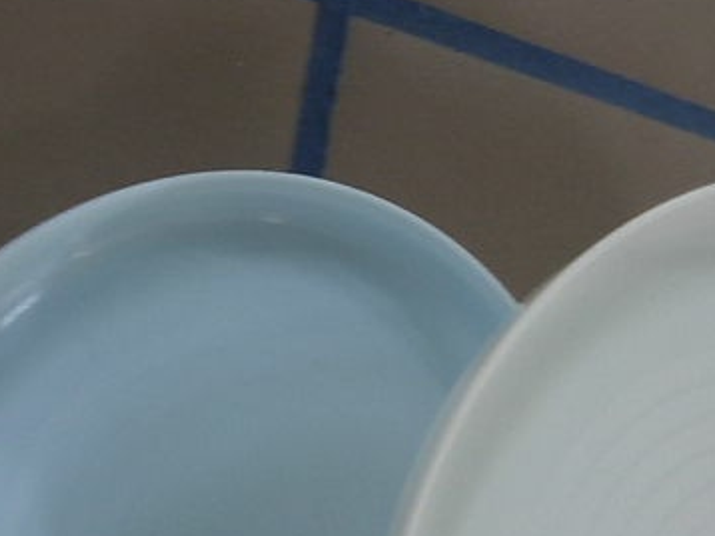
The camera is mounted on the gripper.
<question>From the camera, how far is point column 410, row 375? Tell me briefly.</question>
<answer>Estimated at 9.4 inches.</answer>
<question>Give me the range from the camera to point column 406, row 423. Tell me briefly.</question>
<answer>Roughly 9.4 inches from the viewpoint.</answer>
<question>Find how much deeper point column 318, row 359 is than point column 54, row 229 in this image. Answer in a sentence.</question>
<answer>The gap is 1.6 inches.</answer>
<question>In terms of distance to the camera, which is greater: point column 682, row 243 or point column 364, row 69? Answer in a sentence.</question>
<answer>Point column 364, row 69 is deeper.</answer>
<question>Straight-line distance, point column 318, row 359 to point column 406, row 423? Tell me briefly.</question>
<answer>Around 1.1 inches, point to point.</answer>
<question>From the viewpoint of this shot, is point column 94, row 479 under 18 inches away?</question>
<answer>yes</answer>
